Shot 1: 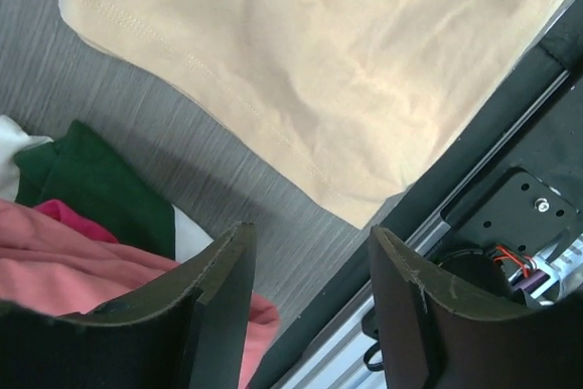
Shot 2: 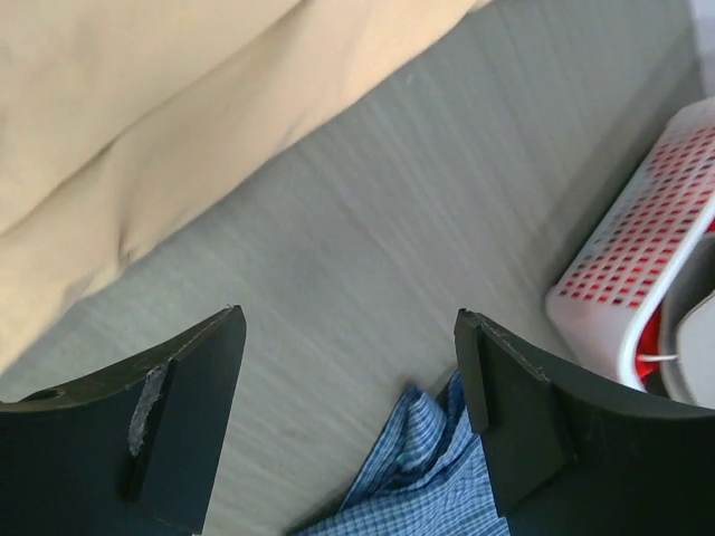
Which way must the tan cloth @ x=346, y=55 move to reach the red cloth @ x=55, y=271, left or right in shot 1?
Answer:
left
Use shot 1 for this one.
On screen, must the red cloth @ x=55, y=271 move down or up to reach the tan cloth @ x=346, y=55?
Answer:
up
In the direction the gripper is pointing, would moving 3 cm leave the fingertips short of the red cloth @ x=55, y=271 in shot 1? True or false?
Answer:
false
